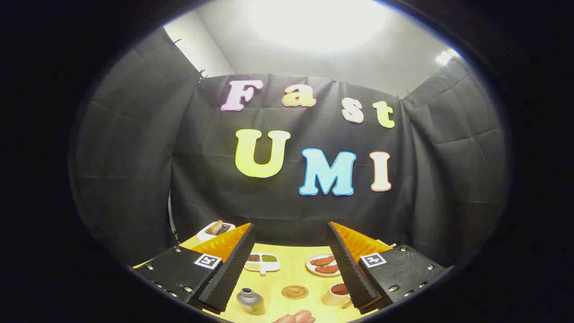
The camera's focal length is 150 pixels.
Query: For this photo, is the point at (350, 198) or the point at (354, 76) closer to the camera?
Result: The point at (350, 198).
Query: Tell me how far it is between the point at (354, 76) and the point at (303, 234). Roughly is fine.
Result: 1415 mm.
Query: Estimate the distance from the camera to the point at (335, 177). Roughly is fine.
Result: 798 mm.
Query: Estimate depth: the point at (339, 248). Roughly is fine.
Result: 100 mm.
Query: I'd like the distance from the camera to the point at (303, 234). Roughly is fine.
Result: 736 mm.
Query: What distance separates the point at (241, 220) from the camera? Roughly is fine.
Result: 730 mm.
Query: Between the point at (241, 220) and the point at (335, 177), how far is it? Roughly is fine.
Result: 594 mm.
